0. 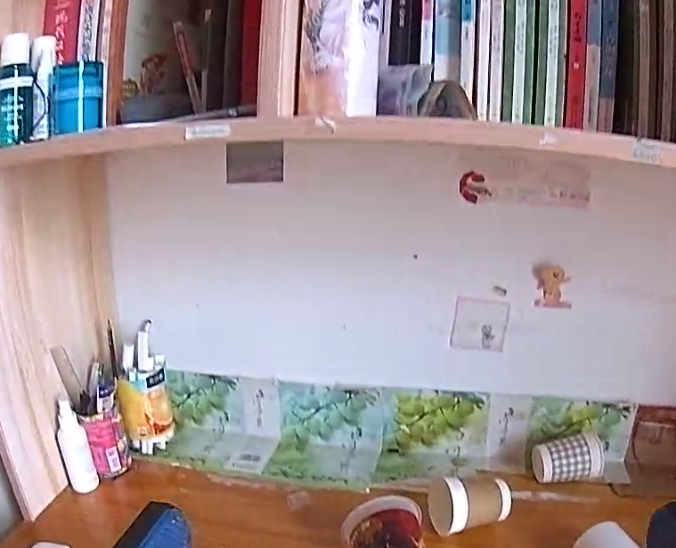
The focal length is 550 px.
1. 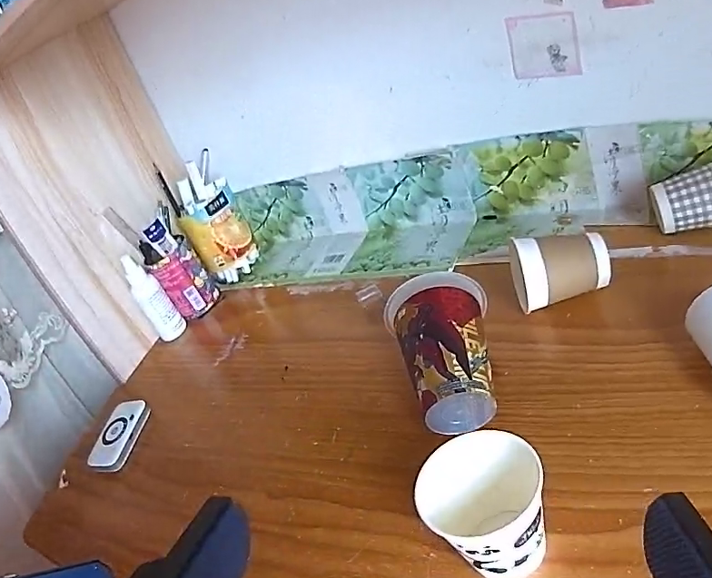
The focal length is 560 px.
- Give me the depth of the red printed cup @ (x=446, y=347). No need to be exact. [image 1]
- Its depth is about 41 cm.
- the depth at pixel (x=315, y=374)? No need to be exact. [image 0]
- It's roughly 76 cm from the lens.
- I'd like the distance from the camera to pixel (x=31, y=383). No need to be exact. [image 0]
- Looks like 61 cm.
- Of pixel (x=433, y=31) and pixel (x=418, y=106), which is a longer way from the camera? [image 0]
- Pixel (x=433, y=31) sits farther back.
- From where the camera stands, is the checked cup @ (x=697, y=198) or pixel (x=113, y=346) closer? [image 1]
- The checked cup @ (x=697, y=198) is nearer.
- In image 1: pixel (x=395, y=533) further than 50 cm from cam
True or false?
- False
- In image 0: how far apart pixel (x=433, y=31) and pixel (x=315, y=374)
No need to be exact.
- roughly 48 cm
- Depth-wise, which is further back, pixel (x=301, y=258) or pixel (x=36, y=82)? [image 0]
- Pixel (x=301, y=258).
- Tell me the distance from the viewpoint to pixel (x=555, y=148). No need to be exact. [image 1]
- Its depth is about 57 cm.
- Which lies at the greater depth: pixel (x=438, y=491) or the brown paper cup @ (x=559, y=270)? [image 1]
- The brown paper cup @ (x=559, y=270) lies farther out.
